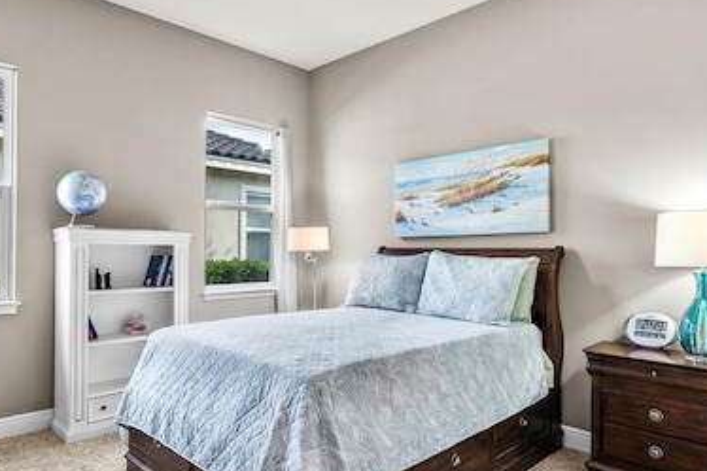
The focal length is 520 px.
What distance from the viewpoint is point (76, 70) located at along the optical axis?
3410mm

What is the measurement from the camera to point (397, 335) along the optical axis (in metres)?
2.56

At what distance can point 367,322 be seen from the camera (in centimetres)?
300

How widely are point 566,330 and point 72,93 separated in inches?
140

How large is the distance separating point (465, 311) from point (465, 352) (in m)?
0.68

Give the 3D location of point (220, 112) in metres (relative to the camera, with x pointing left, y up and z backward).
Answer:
(1.13, 1.02, -4.30)

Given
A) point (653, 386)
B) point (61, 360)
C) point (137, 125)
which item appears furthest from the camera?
point (137, 125)

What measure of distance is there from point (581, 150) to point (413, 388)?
78.1 inches

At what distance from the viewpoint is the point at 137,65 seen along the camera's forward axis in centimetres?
374

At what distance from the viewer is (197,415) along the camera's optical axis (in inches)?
81.6

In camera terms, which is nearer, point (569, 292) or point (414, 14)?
point (569, 292)

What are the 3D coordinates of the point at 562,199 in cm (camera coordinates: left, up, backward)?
(-129, 22, -338)

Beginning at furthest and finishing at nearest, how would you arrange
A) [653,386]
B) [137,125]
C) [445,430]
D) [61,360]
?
[137,125] → [61,360] → [653,386] → [445,430]

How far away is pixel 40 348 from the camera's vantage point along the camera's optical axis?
3180mm

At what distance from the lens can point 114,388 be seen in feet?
10.9

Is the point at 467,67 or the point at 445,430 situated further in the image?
the point at 467,67

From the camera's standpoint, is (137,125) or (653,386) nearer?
(653,386)

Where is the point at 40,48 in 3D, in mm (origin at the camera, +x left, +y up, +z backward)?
(2041, 1212, -3253)

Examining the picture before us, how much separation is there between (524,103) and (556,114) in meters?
0.24

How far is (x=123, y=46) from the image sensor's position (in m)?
3.67

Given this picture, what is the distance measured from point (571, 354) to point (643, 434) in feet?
2.30

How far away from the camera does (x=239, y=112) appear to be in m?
4.44

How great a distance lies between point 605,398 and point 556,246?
0.99 meters
